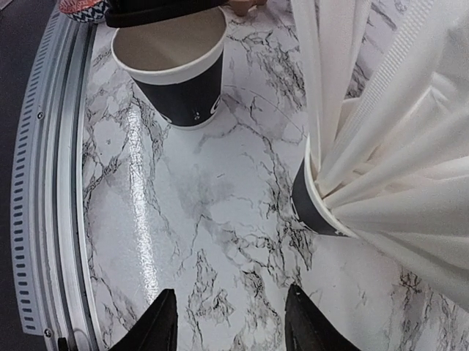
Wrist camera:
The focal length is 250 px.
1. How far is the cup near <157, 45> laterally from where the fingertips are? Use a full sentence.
For the fingers to line up with the cup near <157, 45>, the hand should shift 2.3 inches left.
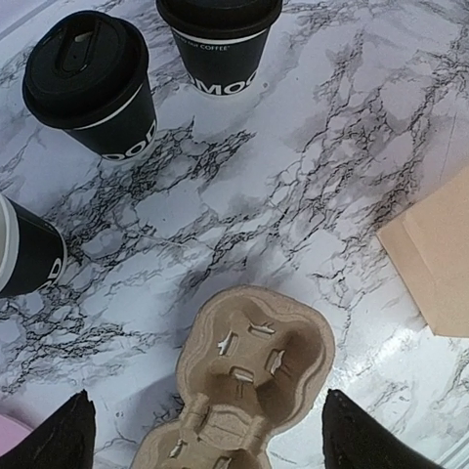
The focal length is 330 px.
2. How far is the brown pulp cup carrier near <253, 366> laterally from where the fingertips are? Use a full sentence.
For the fingers to line up with the brown pulp cup carrier near <253, 366>, the hand should shift 1.5 inches right.
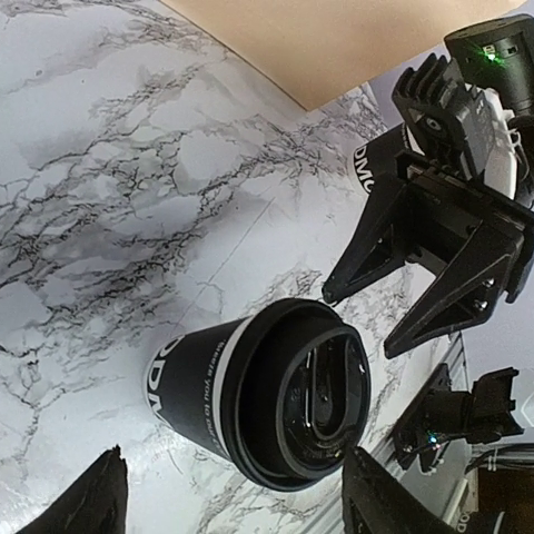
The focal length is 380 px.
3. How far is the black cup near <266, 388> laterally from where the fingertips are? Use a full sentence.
For the fingers to line up with the black cup near <266, 388>, the hand should shift 0.5 inches right.
